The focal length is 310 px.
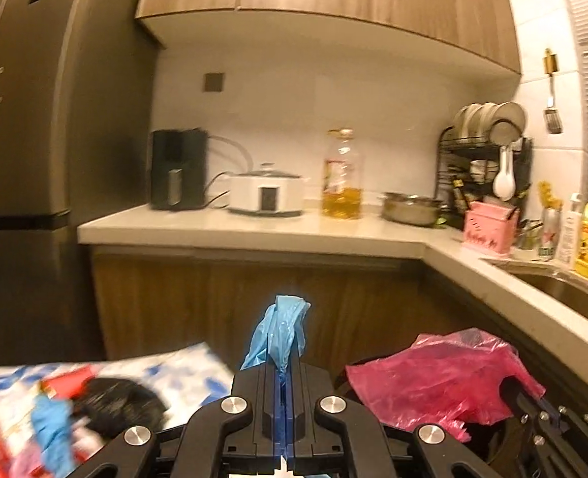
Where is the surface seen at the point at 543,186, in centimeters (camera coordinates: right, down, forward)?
(85.2, -20.2, 81.3)

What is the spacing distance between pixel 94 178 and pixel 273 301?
0.674 metres

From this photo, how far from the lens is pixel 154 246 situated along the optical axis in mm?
796

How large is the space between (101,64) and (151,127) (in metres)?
0.514

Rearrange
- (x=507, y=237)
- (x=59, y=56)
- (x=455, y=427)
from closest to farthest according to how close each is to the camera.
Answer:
1. (x=455, y=427)
2. (x=59, y=56)
3. (x=507, y=237)

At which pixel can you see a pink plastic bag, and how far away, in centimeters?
[432,377], 17.6 centimeters

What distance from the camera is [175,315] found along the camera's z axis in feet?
2.758

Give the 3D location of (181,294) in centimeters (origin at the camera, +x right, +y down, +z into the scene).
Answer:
(-31.4, 15.2, 83.0)

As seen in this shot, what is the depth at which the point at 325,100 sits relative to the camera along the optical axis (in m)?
1.288

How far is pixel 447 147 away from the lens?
1.310 meters

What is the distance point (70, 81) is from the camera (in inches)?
23.55

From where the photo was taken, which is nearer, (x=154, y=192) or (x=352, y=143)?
(x=154, y=192)

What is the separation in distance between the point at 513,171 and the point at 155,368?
1273 millimetres

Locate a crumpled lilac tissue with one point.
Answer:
(25, 474)

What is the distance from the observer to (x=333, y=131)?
3.707ft

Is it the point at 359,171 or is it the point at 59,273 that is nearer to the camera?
the point at 59,273

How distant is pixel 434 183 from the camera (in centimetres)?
139.7

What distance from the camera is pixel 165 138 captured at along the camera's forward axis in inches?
40.64

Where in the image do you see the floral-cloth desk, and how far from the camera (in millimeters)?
[183,367], 477 millimeters

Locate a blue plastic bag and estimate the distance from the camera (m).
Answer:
(279, 329), 0.114 m

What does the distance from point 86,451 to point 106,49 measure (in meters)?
1.051
